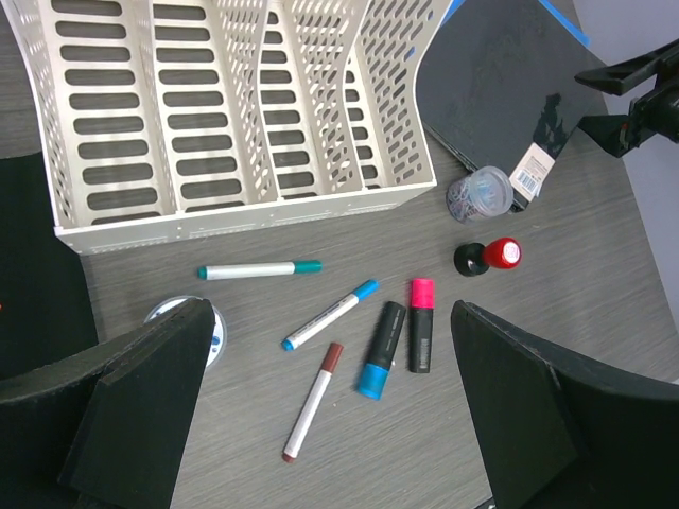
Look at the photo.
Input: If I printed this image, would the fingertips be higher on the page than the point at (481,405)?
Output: Yes.
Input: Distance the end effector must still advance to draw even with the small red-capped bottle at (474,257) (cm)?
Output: Counting only the direction the gripper points, the small red-capped bottle at (474,257) is ahead of the jaw tips by 23.1 cm.
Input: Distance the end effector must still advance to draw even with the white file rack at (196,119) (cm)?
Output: Counting only the direction the gripper points, the white file rack is ahead of the jaw tips by 29.2 cm.
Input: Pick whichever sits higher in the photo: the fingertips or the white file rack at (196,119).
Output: In the photo, the white file rack at (196,119) appears higher than the fingertips.
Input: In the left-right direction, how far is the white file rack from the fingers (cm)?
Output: Centering the tool tip on the white file rack calls for a sideways translation of 13.9 cm to the left.
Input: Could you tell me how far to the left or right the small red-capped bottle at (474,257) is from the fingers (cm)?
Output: Seen from the wrist camera, the small red-capped bottle at (474,257) is offset from the fingertips by 16.4 cm to the right.
